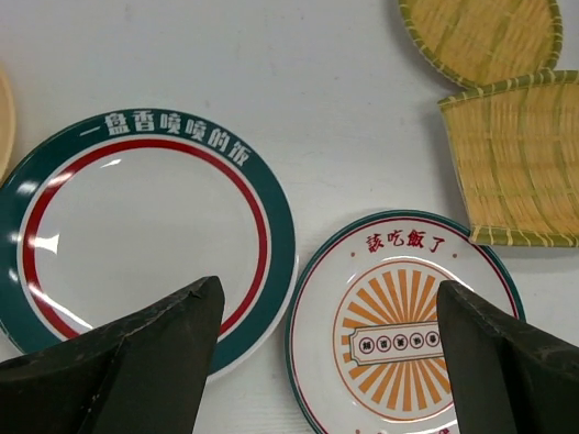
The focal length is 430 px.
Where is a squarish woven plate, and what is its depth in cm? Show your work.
Pixel: (553, 164)
Edges: (531, 74), (571, 246)
Apparent span = sqrt((571 - 531)^2 + (246 - 74)^2) = 177 px
Real span ≈ 16.0 cm
Distance from the camera = focal length * real span / apparent span = 430 * 16.0 / 177 = 38.9 cm
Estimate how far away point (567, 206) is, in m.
0.401
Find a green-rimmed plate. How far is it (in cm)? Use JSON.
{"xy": [367, 368], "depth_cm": 33.0}
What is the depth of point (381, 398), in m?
0.328
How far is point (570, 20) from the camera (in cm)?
46.4
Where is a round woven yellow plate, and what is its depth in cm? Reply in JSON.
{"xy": [487, 28], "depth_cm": 42.0}
